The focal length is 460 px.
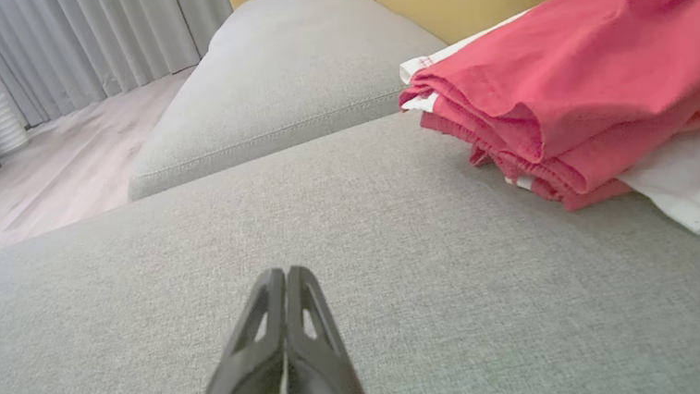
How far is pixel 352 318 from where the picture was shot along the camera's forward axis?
222 millimetres

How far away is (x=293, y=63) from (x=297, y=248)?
590 mm

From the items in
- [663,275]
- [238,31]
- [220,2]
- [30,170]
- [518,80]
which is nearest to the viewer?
[663,275]

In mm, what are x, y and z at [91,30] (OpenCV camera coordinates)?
(-2073, -1353, 3516)

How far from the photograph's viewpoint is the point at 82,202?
5.494ft

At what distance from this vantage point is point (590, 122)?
0.730 feet

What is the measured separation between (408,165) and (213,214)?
0.508ft

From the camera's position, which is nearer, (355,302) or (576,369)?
(576,369)

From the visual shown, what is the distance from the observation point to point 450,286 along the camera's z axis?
228mm

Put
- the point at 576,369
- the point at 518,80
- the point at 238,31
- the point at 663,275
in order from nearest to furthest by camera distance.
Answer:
the point at 576,369 → the point at 663,275 → the point at 518,80 → the point at 238,31

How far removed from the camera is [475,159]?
1.043ft

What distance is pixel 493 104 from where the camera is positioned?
0.810 ft

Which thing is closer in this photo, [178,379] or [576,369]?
[576,369]

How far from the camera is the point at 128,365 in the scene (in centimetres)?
22.6

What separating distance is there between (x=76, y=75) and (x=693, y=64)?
431.6cm

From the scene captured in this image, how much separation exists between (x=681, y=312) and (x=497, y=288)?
68 millimetres

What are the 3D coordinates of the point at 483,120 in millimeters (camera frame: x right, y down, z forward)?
(67, -38, 250)

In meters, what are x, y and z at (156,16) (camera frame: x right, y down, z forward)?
(-1.529, -1.435, 3.560)

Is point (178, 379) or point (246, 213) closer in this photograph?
point (178, 379)

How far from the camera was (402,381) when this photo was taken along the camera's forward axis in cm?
18.9

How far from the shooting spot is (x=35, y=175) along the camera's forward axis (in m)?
2.264

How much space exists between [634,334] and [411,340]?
0.085 m

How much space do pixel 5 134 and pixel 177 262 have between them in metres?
3.566
